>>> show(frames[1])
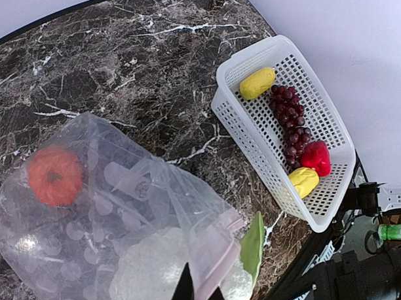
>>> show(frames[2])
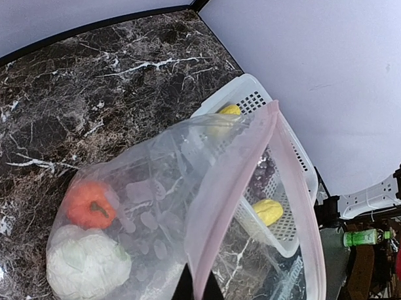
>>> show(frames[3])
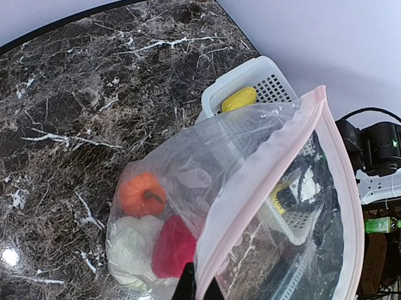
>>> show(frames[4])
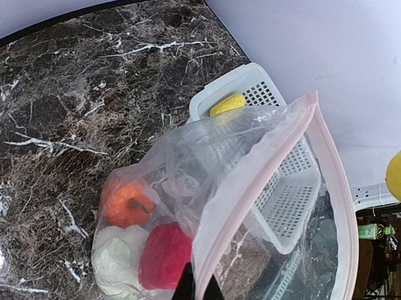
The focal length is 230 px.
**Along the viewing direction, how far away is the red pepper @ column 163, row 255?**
0.235 m

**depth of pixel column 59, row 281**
0.245 m

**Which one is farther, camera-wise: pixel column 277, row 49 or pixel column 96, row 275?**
pixel column 277, row 49

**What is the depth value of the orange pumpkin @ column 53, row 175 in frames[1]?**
0.242 m

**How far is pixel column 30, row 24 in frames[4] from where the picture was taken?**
0.300 m

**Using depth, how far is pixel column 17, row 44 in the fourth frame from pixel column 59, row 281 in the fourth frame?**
0.402 m

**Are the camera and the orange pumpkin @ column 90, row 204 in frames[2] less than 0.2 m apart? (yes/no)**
no

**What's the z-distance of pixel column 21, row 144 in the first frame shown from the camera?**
0.262 m

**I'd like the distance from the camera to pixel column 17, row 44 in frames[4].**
0.273 m

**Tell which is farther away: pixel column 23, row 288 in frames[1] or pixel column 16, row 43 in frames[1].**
pixel column 16, row 43 in frames[1]

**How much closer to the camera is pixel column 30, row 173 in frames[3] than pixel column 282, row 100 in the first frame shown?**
0.190 m

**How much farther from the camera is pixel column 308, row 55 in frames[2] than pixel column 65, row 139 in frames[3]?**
0.268 m

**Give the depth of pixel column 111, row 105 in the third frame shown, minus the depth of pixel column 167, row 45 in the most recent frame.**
-0.106 m

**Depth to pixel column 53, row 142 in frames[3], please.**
0.298 m

